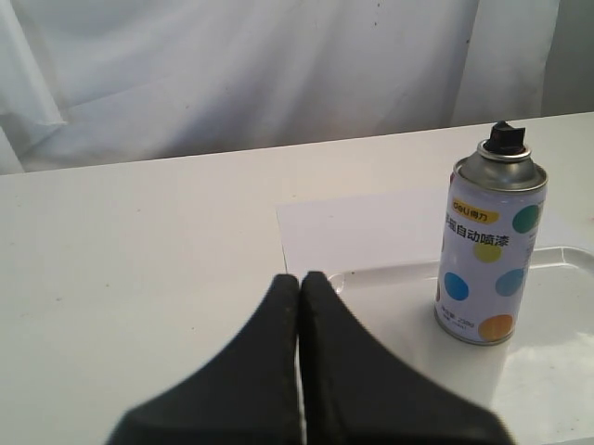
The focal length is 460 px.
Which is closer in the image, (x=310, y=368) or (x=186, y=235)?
(x=310, y=368)

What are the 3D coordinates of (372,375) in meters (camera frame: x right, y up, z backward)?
(0.012, -0.026, -0.070)

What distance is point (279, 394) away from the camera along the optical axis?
62mm

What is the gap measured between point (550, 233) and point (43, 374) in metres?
0.483

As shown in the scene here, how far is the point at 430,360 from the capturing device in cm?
34.5

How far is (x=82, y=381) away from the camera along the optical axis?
0.348 metres

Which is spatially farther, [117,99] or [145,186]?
[117,99]

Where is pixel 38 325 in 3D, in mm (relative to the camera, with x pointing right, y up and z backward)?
(-224, -108, -403)

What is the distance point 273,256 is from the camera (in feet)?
1.532

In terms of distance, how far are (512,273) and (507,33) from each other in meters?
0.661

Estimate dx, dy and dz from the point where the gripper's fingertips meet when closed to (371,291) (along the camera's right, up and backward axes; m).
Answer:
(0.067, -0.049, -0.292)

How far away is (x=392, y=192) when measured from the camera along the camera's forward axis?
568 millimetres

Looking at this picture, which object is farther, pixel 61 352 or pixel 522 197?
pixel 61 352

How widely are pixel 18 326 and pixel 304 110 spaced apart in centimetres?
62.3

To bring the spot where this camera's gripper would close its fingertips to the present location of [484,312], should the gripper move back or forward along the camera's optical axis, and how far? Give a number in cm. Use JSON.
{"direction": "forward", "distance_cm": 21.4}

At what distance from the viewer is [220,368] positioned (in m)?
0.072

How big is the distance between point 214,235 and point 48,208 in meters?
0.237

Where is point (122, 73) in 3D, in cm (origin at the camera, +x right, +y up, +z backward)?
(-30.2, 22.4, -80.6)

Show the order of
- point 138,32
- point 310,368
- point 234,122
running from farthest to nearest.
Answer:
1. point 234,122
2. point 138,32
3. point 310,368

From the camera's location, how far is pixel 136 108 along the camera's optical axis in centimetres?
83.2

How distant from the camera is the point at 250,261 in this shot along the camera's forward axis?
462 mm

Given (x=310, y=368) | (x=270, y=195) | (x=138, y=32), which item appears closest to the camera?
(x=310, y=368)

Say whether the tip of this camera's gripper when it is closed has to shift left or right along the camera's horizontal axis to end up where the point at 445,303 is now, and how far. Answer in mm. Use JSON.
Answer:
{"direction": "right", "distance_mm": 114}

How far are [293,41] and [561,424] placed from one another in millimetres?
703

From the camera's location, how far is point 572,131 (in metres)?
0.703

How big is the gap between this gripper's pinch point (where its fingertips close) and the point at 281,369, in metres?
0.049

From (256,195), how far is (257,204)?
2.4cm
